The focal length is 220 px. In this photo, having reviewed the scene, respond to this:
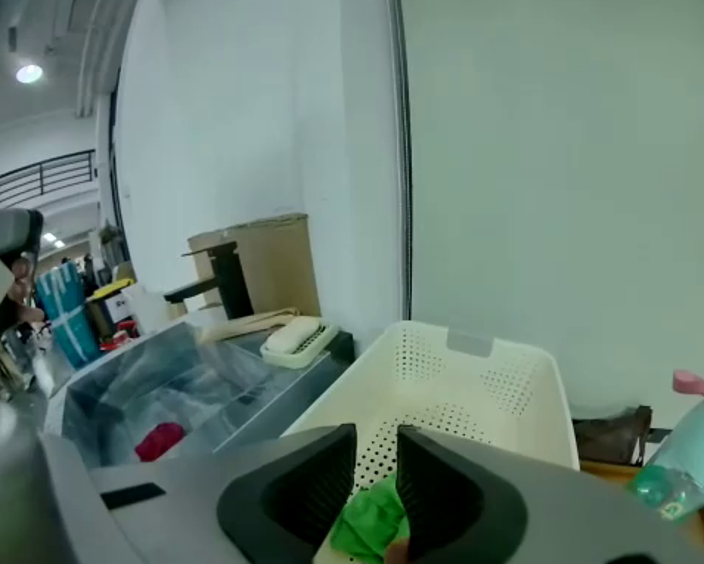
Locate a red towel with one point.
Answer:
(158, 439)

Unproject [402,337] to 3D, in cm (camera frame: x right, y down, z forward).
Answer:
(8.5, 9.4, 36.3)

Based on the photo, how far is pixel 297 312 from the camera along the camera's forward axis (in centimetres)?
44.6

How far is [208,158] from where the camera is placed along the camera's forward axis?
569 mm

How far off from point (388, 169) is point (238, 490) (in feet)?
1.66

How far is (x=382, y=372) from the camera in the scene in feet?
1.09

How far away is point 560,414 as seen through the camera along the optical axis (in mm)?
153

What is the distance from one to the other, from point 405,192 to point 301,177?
22.7 cm

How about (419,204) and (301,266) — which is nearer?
(301,266)

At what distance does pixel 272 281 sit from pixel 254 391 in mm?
274

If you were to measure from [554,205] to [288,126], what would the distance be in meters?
0.54

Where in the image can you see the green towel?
(366,524)

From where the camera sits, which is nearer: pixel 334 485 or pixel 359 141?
pixel 334 485

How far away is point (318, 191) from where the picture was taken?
370mm

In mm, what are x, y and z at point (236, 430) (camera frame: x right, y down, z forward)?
(-128, 153, 196)

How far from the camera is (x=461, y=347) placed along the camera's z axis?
31.7cm

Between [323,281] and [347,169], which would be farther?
[323,281]

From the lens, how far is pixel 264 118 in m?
0.43

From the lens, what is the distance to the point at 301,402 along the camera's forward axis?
0.884 feet
